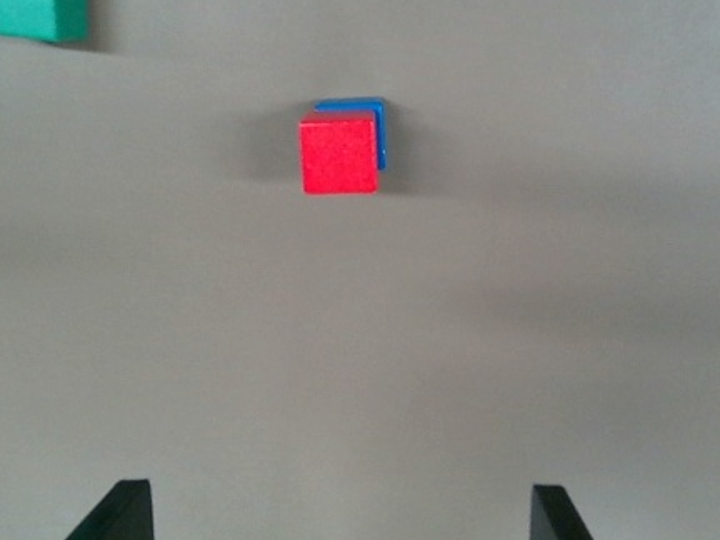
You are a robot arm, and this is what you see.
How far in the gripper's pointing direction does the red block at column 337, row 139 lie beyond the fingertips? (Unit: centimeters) 26.9 centimeters.
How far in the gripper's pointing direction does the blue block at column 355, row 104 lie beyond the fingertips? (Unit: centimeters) 33.0 centimeters.
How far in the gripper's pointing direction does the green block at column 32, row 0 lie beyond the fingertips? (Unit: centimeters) 29.3 centimeters.
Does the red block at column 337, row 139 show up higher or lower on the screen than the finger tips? Higher.
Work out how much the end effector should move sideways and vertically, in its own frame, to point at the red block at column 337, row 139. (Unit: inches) Left 0.8 inches, then up 4.4 inches.
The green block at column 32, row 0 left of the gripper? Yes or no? Yes.
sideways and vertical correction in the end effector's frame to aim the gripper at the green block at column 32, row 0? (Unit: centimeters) Left 22.7 centimeters, then up 20.6 centimeters.
